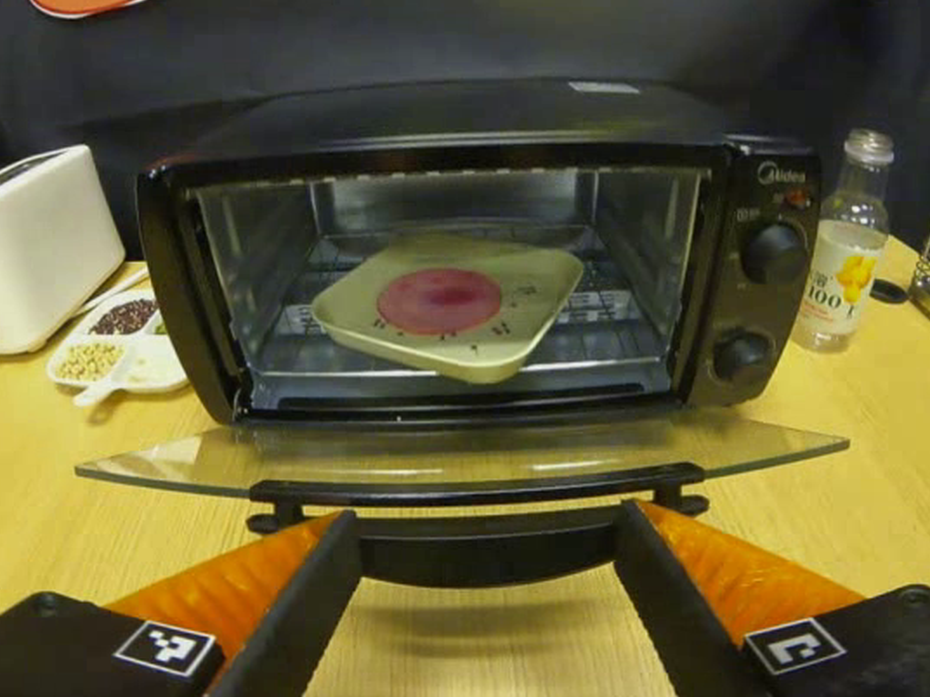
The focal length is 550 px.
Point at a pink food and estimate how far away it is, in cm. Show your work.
Position in the image: (434, 302)
Edge pixels: (377, 306), (501, 296)
Span in the image = sqrt((501 - 377)^2 + (306 - 296)^2) = 124 px
True span: about 7.6 cm
Depth = focal length * true span / span in the image = 550 * 7.6 / 124 = 33.7 cm
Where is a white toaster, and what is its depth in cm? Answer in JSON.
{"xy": [18, 241], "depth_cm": 34.2}
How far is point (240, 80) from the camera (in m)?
0.517
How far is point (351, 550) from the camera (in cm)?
12.7
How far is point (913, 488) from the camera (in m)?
0.245
